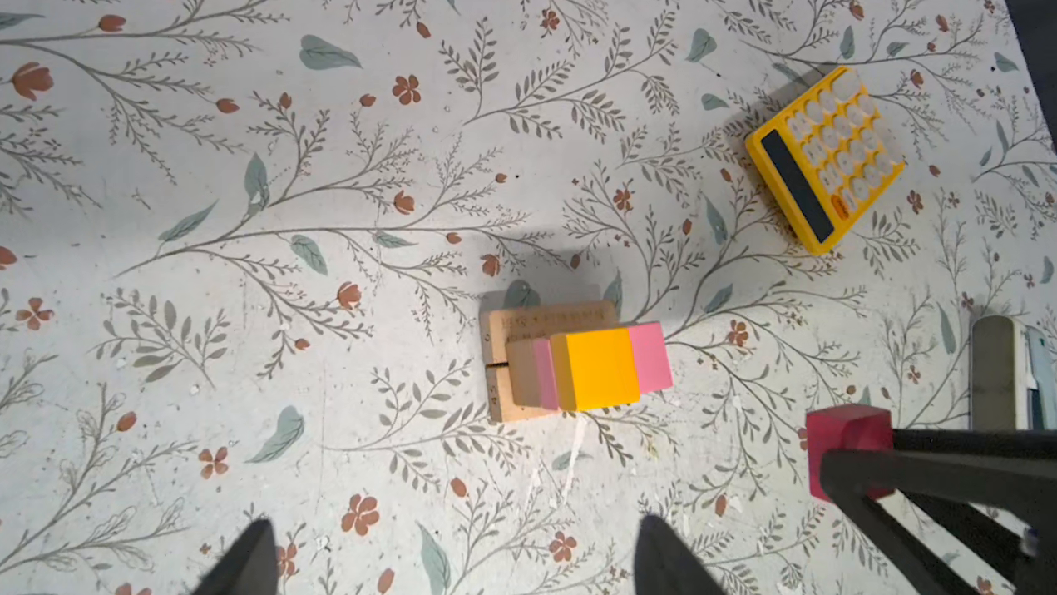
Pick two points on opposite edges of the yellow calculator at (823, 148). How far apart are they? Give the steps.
Actual size ≈ 8.7 cm
Edge pixels: (792, 102), (865, 211)
Size in pixels = √((865 - 792)² + (211 - 102)²) = 131 px
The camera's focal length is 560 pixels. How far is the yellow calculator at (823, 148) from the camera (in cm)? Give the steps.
Depth = focal length · actual size / size in pixels = 560 · 8.7 / 131 = 37.2 cm
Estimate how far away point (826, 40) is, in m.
0.434
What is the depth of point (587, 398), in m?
0.223
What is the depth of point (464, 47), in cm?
32.6
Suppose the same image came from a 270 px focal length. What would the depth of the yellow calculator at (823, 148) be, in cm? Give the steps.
Depth = focal length · actual size / size in pixels = 270 · 8.7 / 131 = 17.9 cm
